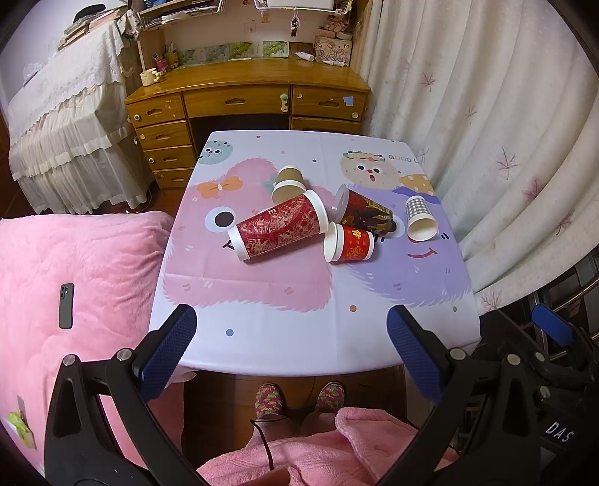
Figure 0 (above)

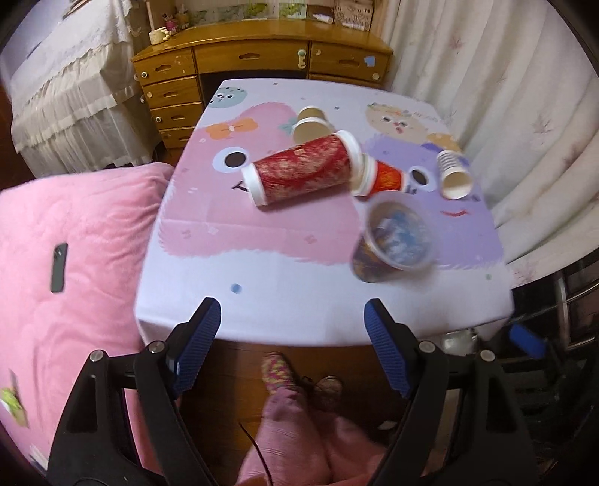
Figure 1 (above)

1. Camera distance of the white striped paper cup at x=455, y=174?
Roughly 36.9 centimetres.
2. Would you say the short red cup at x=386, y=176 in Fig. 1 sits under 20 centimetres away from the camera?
No.
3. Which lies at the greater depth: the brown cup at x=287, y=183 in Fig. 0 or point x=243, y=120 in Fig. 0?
Point x=243, y=120 in Fig. 0.
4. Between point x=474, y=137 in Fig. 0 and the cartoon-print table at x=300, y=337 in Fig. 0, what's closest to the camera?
The cartoon-print table at x=300, y=337 in Fig. 0.
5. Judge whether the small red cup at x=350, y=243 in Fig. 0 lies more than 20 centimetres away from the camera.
Yes.
